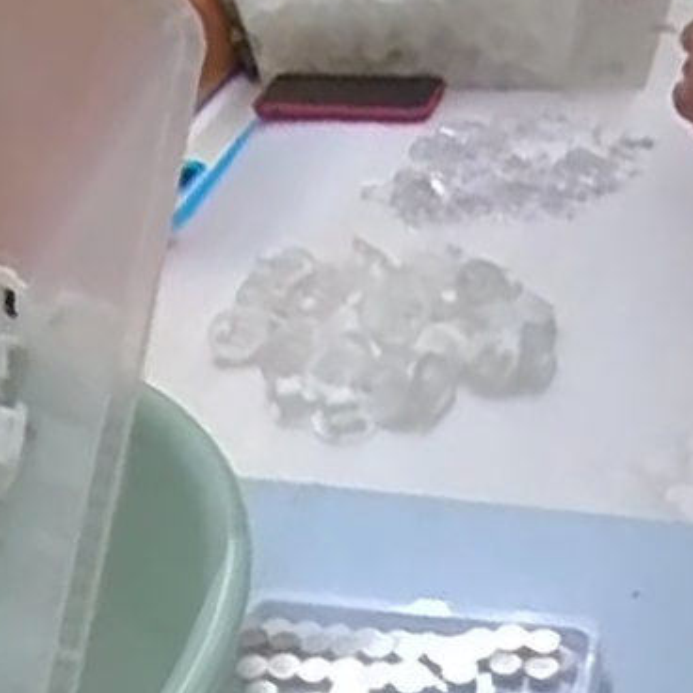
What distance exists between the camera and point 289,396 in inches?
29.36

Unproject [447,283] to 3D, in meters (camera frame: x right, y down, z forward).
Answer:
(0.054, -0.034, 0.771)

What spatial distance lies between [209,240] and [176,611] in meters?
0.389

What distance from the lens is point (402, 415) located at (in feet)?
2.402

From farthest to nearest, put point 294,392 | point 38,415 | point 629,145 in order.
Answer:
point 629,145, point 294,392, point 38,415

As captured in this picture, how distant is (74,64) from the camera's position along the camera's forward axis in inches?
18.79

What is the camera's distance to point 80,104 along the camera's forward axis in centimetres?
49.1

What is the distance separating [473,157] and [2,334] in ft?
1.657

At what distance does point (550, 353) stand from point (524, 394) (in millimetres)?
42

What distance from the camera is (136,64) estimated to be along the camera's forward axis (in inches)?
18.56

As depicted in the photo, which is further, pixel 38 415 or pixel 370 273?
pixel 370 273

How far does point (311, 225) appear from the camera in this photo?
2.937 ft

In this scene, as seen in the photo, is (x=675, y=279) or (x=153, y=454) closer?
(x=153, y=454)

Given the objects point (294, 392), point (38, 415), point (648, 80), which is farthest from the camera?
point (648, 80)

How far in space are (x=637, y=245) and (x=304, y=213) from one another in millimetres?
212

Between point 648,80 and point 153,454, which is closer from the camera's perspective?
point 153,454

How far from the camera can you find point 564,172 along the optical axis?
929mm

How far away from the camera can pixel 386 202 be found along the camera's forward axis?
93.1 centimetres

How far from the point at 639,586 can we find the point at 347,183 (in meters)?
0.470

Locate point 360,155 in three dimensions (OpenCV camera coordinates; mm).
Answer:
(10, -129, 978)

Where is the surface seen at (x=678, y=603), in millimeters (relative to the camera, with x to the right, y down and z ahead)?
(123, 95, 526)

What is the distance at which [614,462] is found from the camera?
696 millimetres

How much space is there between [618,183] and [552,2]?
183 mm
